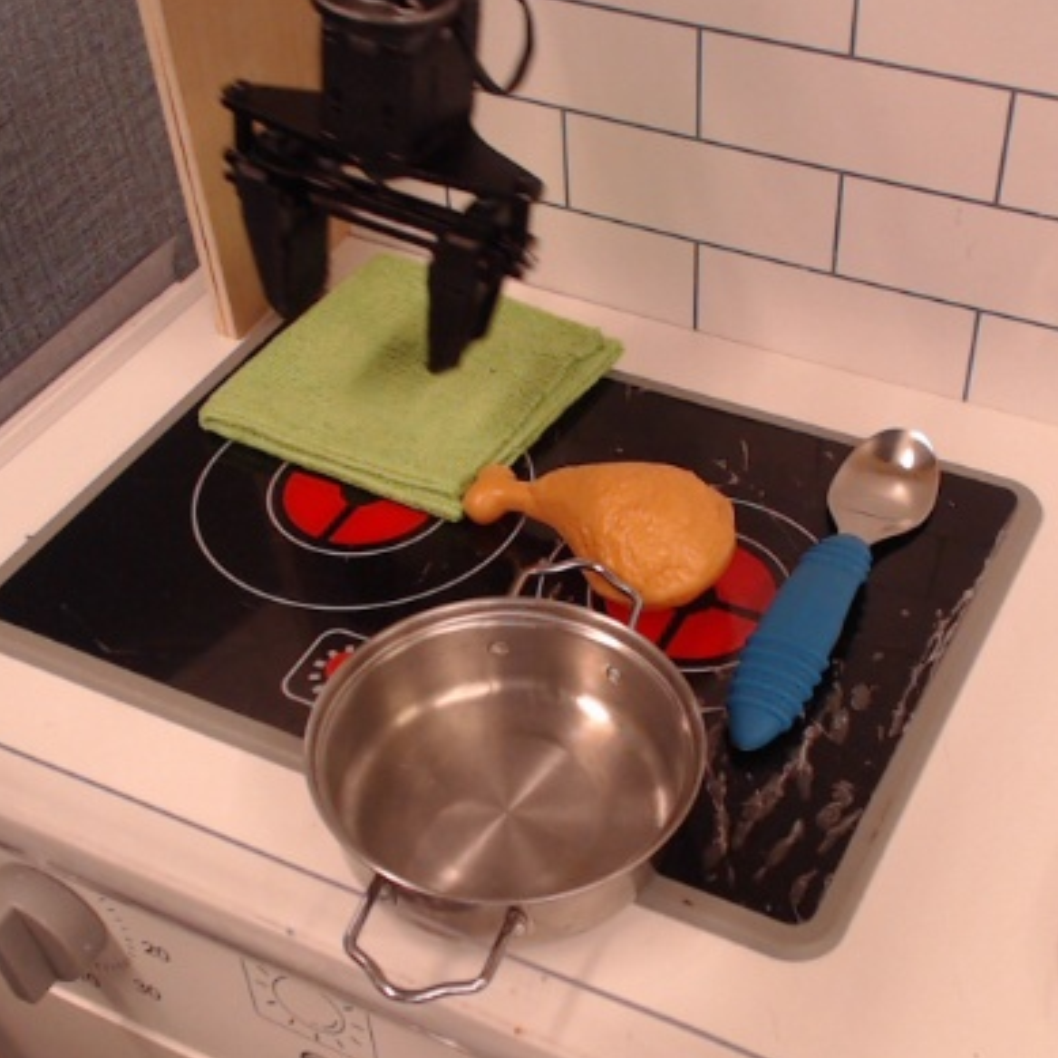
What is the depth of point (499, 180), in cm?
46.9
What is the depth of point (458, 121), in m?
0.490
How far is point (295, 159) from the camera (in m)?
0.499
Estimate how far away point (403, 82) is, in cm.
45.2
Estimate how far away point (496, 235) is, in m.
0.480
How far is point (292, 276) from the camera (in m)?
0.515
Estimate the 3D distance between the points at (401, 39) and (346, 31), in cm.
1.7
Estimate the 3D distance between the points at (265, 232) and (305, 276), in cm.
2.6
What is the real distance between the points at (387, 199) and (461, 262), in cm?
3.4
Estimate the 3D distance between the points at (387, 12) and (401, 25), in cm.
0.5
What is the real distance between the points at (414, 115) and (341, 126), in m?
0.022
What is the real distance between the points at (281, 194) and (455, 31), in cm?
7.1
